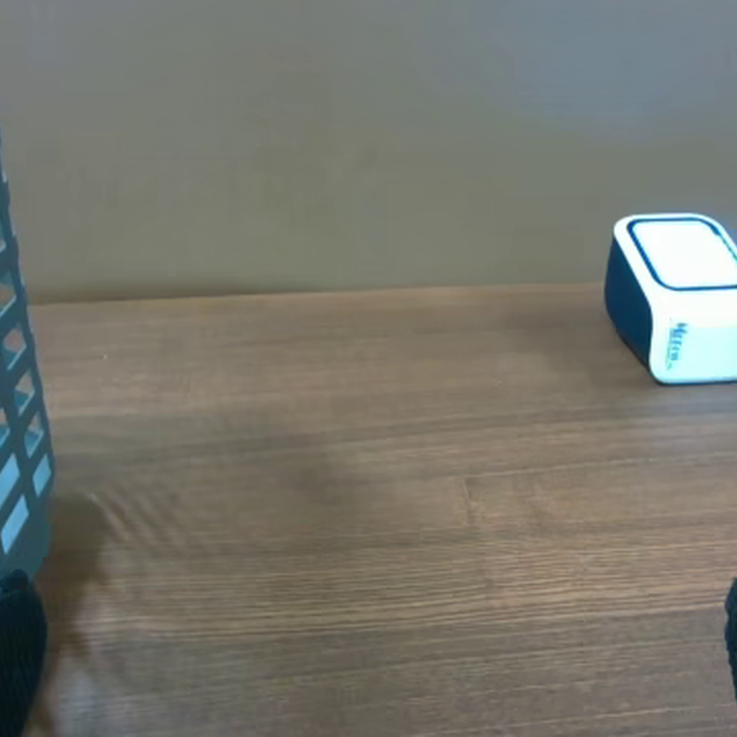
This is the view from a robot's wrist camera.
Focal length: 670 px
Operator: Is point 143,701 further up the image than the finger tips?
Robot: no
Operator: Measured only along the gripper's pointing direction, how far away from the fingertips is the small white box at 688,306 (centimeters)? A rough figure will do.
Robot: 35 centimeters
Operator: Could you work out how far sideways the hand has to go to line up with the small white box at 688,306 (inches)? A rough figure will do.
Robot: right by 8 inches
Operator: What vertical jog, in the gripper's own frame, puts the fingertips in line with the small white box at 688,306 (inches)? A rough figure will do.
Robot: down by 3 inches
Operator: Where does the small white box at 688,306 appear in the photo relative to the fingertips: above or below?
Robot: above
